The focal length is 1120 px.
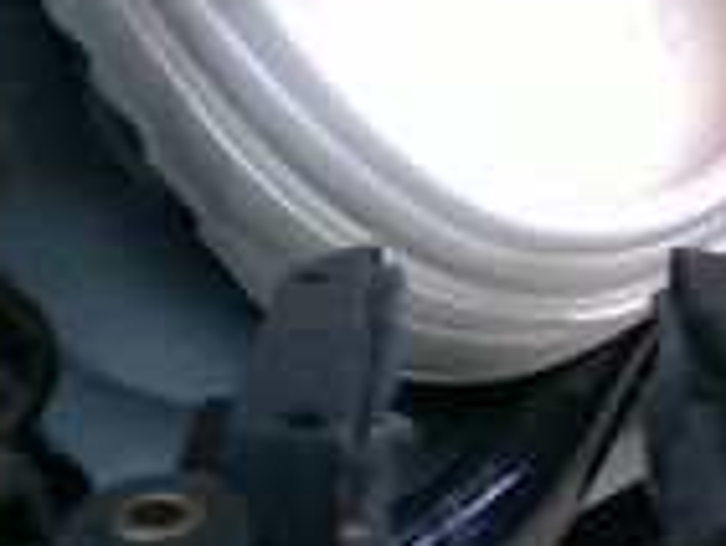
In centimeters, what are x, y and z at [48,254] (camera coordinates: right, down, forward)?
(-4.7, -0.3, 17.0)

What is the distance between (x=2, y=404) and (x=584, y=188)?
0.08 m

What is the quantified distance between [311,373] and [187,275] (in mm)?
95

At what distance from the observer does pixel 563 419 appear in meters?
0.17

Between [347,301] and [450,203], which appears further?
[450,203]

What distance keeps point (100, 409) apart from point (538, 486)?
0.06 metres

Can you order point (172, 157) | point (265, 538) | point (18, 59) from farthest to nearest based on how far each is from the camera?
point (18, 59) → point (172, 157) → point (265, 538)

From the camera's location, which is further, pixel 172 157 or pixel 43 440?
pixel 172 157

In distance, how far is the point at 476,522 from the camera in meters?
0.16

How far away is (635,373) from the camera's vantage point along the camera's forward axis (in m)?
0.17

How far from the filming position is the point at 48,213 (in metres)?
0.17

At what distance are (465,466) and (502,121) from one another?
0.161 ft

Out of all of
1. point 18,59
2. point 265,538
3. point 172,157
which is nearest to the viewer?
point 265,538

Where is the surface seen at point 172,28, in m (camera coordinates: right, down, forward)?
(-0.023, -0.030, 0.140)

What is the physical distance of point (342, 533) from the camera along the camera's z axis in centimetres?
7.9

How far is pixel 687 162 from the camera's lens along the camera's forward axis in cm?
14.8

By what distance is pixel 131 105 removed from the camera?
15.7cm

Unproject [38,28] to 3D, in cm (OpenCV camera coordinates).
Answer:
(-5.1, -3.9, 18.1)

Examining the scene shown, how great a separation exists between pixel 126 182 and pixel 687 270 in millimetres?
99

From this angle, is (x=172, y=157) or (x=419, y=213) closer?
(x=419, y=213)

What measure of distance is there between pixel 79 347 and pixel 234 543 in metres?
0.10

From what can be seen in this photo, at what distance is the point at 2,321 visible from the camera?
0.387 feet

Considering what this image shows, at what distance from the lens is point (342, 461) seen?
7.8cm
